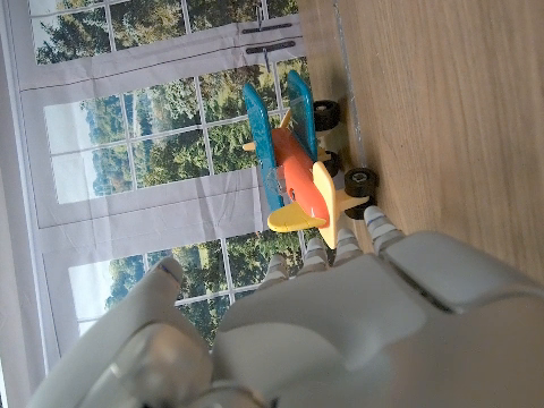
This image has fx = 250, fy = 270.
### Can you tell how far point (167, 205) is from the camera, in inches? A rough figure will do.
Somewhere near 25 inches.

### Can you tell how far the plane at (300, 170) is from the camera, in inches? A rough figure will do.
Somewhere near 15 inches.

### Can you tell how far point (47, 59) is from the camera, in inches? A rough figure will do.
Somewhere near 26 inches.

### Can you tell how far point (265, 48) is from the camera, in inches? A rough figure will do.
Somewhere near 25 inches.

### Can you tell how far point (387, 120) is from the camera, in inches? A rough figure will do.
Somewhere near 11 inches.

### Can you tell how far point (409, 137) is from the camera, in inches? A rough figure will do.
Somewhere near 10 inches.

